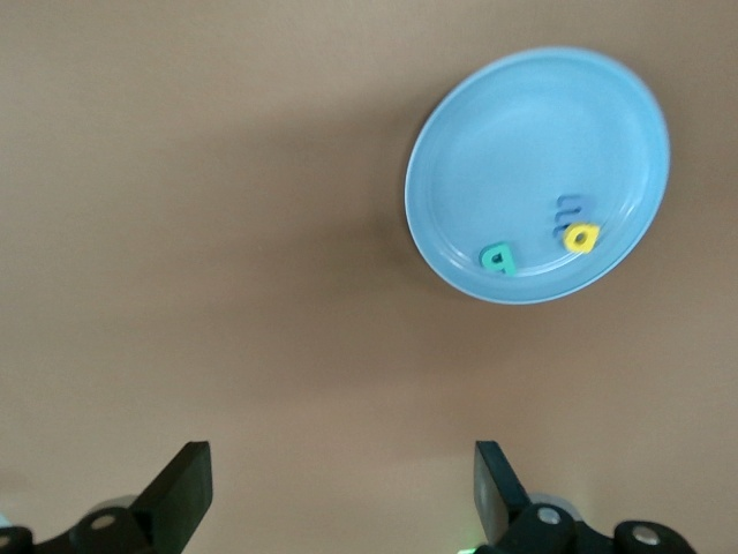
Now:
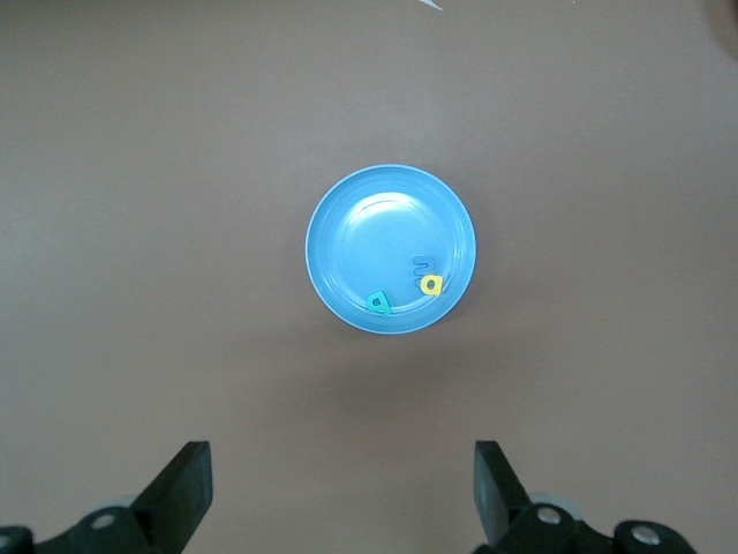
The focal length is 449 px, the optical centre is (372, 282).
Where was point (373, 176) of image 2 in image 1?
[521, 61]
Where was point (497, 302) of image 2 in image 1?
[662, 261]
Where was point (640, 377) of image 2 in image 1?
out of view
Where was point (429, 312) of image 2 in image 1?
[570, 276]
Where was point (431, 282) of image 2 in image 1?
[583, 235]
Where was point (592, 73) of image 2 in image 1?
out of view
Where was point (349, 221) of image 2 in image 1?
[471, 135]
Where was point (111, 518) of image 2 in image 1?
on the gripper
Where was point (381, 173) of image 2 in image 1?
[536, 57]
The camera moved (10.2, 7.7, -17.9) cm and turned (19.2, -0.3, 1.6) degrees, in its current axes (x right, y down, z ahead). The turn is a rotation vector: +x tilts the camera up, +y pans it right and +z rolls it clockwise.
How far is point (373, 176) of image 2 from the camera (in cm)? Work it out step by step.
Same point in image 1: (521, 61)
Lens distortion: small
With the camera's turn undone = (521, 61) rotated by (-19.2, 0.3, -1.6) degrees = (505, 223)
Disparity in x = 505 - 373 = 132 px
Pixels from centre = 505 - 372 = 133 px
Depth = (focal length * move right - pixels from centre * move ahead) / disparity = (449 * 10.2 - 133 * (-17.9)) / 132 = (4579.8 - (-2380.7)) / 132 = 6960.5 / 132 = 52.7 cm
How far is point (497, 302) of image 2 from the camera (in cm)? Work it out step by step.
Same point in image 1: (662, 261)
Lens distortion: small
With the camera's turn undone = (662, 261) rotated by (-19.2, 0.3, -1.6) degrees = (678, 407)
Disparity in x = 678 - 497 = 181 px
Pixels from centre = 678 - 372 = 306 px
Depth = (focal length * move right - pixels from centre * move ahead) / disparity = (449 * 10.2 - 306 * (-17.9)) / 181 = (4579.8 - (-5477.4)) / 181 = 10057.2 / 181 = 55.6 cm
